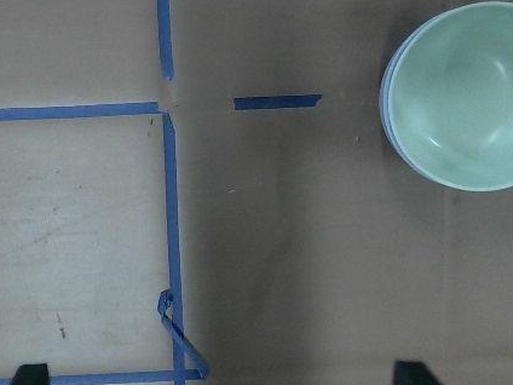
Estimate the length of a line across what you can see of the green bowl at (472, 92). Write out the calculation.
True size ≈ 13.7 cm
Edges: (472, 5), (472, 190)
Size in the image = 190 - 5 = 185 px
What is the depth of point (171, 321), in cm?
49.4
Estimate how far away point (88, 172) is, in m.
0.478
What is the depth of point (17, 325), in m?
0.495
